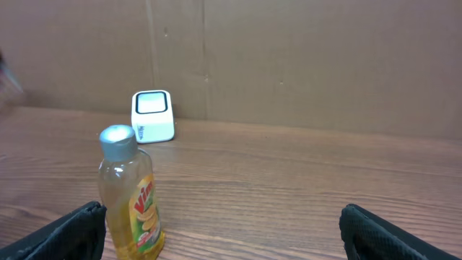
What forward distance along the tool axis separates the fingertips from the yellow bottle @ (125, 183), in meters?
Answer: 0.109m.
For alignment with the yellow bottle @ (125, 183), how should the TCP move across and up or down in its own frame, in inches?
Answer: Left: 3.9in and down: 2.7in.
